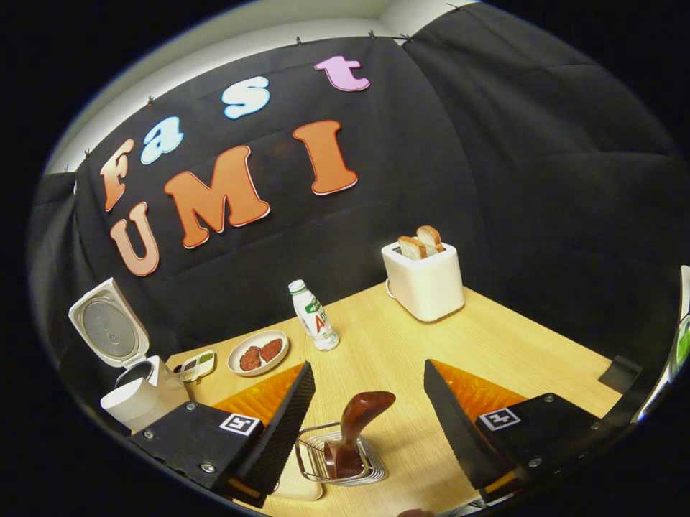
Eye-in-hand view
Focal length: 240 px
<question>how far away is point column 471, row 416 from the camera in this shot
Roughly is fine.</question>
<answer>It's about 66 mm away.</answer>
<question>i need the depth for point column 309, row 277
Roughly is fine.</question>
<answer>Maybe 796 mm.</answer>
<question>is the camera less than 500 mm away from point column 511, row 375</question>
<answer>yes</answer>
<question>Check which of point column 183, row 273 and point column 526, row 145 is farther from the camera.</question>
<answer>Point column 183, row 273 is farther.</answer>
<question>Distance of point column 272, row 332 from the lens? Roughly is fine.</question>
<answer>Roughly 635 mm.</answer>
